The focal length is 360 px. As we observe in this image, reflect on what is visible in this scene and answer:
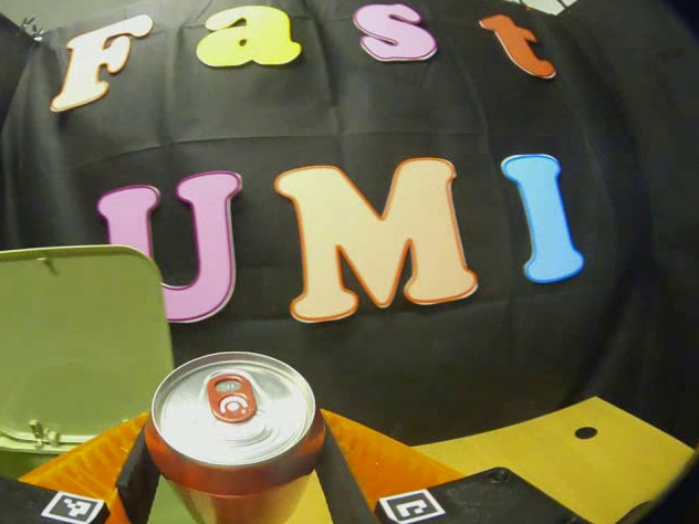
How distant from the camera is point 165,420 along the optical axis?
9.7cm

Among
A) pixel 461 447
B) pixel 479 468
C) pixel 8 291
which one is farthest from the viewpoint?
pixel 461 447

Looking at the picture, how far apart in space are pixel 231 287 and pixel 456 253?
413 millimetres

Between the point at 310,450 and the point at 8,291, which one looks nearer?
the point at 310,450

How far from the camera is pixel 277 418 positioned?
0.108m

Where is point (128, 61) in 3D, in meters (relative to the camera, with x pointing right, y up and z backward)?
(-0.463, 0.538, -0.571)

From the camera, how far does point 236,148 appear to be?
0.597 m

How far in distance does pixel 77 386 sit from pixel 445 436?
668 mm

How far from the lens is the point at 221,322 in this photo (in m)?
0.594

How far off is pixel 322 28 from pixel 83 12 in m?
0.754

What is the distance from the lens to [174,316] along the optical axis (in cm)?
58.0

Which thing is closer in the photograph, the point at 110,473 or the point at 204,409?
the point at 110,473

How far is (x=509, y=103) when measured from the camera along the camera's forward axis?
2.175 ft

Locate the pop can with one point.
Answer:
(232, 439)

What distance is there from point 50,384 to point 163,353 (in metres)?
0.110

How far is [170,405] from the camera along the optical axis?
0.334 ft

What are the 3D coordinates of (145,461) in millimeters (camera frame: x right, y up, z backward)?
(-64, -82, -91)

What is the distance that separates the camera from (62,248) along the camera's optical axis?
19.8 cm
